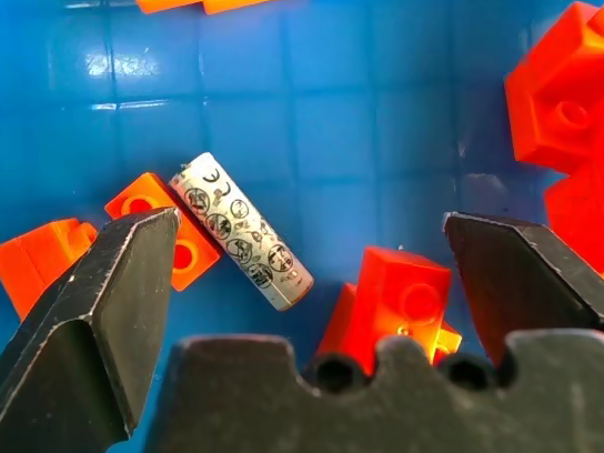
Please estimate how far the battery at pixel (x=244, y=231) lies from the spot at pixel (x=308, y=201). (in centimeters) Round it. 2 cm
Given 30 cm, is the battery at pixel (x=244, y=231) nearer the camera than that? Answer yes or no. yes
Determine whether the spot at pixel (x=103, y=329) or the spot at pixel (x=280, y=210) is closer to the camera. the spot at pixel (x=103, y=329)
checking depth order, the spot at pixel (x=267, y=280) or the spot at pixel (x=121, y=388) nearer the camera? the spot at pixel (x=121, y=388)
